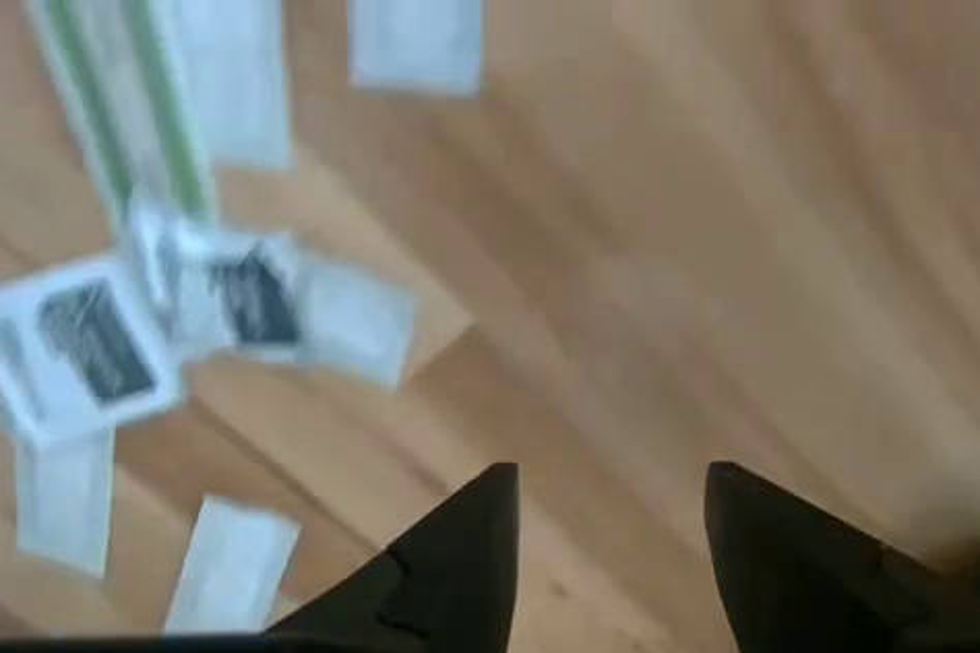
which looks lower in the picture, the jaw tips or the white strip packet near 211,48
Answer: In the picture, the jaw tips appear lower than the white strip packet near 211,48.
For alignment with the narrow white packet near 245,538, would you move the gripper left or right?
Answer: Left, no doubt.
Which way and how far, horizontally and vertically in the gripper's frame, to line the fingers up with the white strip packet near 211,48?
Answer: The gripper should go 10.5 centimeters left and 7.5 centimeters up.
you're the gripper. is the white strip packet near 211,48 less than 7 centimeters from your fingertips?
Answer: no
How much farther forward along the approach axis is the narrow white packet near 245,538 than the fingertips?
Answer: I'd say 12.5 centimeters.
